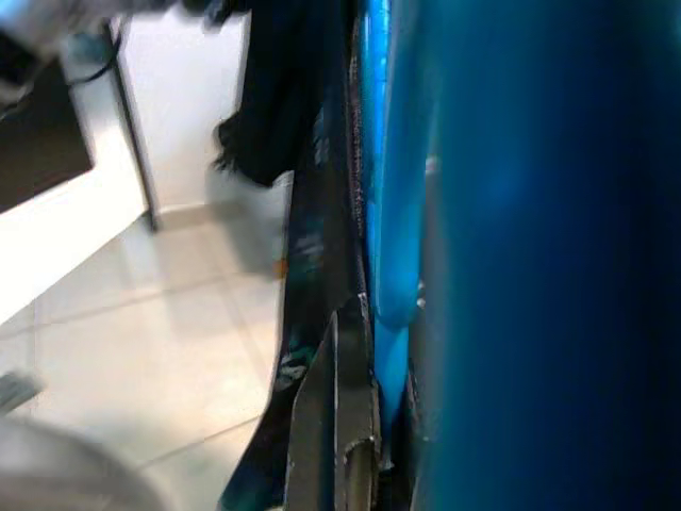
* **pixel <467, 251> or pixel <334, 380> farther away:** pixel <334, 380>
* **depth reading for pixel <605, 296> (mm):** 46
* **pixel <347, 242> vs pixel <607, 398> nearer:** pixel <607, 398>
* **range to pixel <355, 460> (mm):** 66
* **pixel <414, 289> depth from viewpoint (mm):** 65
